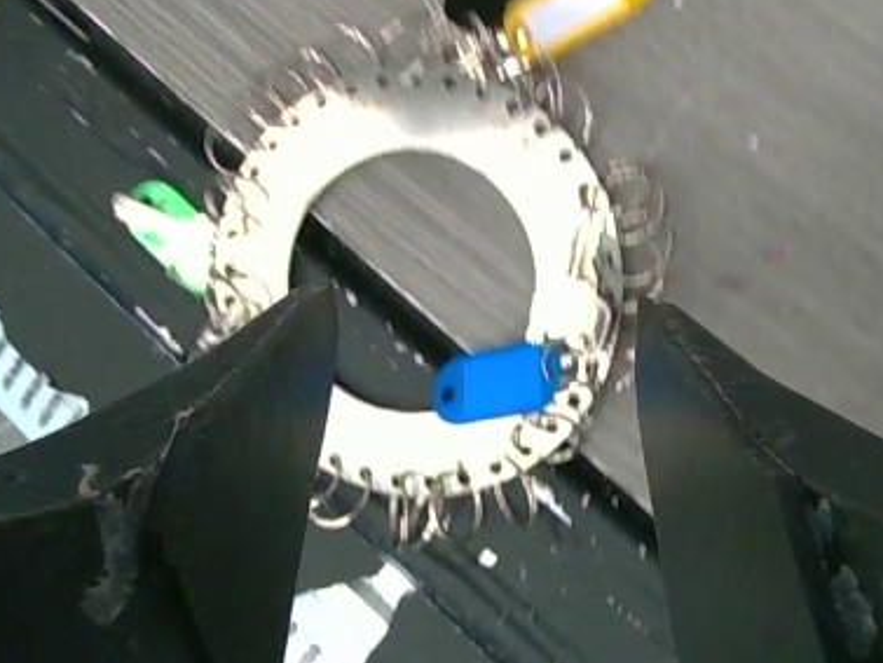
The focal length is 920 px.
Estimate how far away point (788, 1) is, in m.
0.268
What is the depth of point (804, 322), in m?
0.265
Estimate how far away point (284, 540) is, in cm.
12.2
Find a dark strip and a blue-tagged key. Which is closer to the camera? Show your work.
Dark strip: at (5, 153), depth ~ 34.6 cm
Blue-tagged key: at (500, 385), depth ~ 28.1 cm
Depths: 28.1 < 34.6
Closer: blue-tagged key
